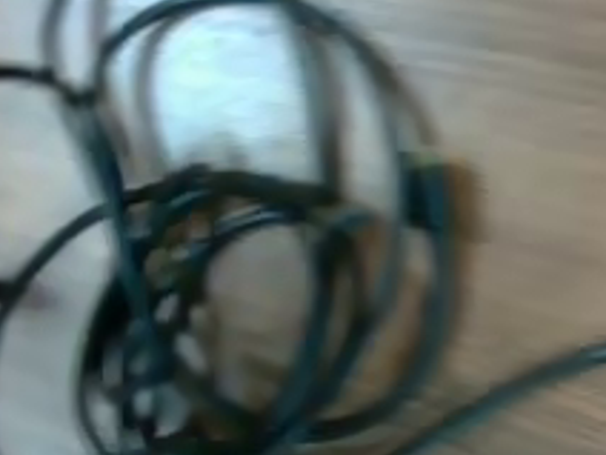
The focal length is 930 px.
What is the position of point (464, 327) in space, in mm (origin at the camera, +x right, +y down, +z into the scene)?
(53, 33, 300)

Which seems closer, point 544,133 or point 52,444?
point 544,133

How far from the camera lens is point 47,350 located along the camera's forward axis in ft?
1.22

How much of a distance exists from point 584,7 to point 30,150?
221 mm

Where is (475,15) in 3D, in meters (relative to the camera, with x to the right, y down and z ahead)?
(0.057, -0.069, 0.307)

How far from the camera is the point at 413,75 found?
0.32 metres

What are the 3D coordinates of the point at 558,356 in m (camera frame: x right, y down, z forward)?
(0.081, 0.041, 0.286)

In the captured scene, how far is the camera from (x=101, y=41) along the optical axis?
1.219 ft

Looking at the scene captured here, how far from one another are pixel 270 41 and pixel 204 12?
0.03 meters

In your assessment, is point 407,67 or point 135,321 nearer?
point 407,67

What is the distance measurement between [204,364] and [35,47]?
14.7 cm

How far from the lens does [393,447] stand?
0.31m

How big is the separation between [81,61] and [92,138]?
3.2 cm

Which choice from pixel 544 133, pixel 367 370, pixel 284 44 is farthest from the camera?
pixel 284 44

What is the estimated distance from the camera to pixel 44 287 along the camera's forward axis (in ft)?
1.23

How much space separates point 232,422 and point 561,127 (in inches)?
6.01

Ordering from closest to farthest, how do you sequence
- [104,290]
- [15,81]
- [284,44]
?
[284,44]
[104,290]
[15,81]

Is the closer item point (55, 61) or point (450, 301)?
point (450, 301)

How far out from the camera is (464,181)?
30.4 cm

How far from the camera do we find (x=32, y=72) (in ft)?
1.26

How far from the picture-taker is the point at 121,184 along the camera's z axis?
0.36 m

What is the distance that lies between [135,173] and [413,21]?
0.393 feet

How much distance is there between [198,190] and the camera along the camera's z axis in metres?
0.34
